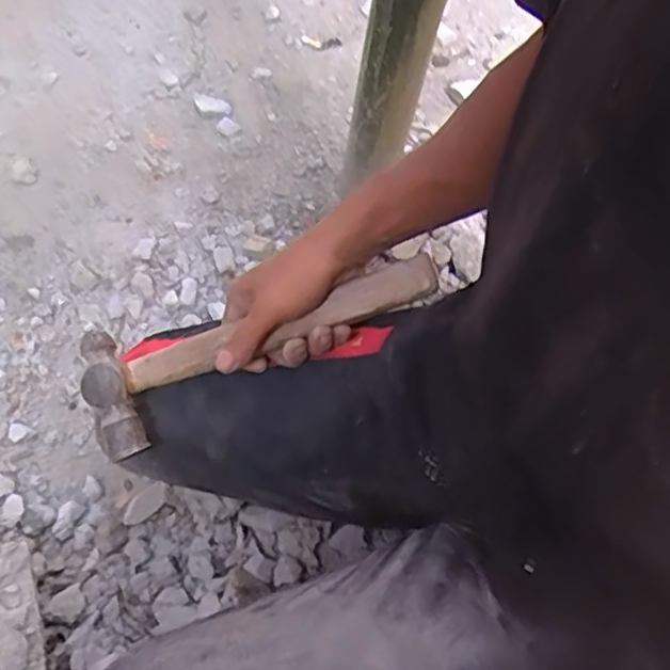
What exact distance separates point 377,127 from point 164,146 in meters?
0.345

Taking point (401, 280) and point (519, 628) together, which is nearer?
point (519, 628)

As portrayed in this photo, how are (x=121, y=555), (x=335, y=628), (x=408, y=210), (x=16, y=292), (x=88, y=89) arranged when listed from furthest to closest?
(x=88, y=89) → (x=16, y=292) → (x=121, y=555) → (x=408, y=210) → (x=335, y=628)

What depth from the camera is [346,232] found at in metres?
0.514

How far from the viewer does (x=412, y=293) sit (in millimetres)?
527

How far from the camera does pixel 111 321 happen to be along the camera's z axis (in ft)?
2.703

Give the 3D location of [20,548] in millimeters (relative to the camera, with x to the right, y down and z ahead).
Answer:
(-282, 192, 627)

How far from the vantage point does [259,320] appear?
51.9 cm

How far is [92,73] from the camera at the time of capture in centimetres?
94.1

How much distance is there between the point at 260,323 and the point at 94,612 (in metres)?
0.348

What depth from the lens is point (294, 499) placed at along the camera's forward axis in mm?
536

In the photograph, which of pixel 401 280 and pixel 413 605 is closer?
pixel 413 605

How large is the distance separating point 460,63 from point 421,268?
618 mm

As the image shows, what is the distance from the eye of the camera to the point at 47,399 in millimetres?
785

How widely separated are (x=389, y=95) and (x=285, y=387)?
0.311m

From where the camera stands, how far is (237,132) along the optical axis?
3.091 feet

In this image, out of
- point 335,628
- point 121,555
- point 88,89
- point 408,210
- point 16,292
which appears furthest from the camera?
point 88,89

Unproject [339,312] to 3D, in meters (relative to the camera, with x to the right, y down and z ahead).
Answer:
(0.004, -0.018, 0.533)

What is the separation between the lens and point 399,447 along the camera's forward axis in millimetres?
519

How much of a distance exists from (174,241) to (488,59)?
530 mm

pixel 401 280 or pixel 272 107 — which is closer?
pixel 401 280

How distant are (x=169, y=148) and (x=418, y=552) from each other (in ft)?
2.210

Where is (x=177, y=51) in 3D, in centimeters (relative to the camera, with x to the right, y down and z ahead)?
(-22.0, -39.5, 97.4)
